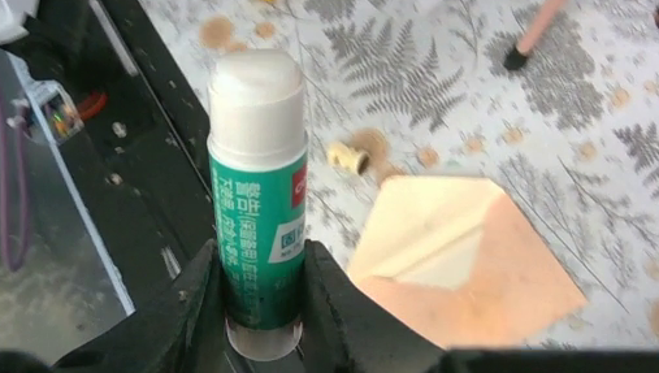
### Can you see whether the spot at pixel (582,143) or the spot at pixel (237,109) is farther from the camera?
spot at pixel (582,143)

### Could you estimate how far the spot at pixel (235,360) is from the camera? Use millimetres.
514

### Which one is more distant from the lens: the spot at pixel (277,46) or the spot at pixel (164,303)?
spot at pixel (277,46)

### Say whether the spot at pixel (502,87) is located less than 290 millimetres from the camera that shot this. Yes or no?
no

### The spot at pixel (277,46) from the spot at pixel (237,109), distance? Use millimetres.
516

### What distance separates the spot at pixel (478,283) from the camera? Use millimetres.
500

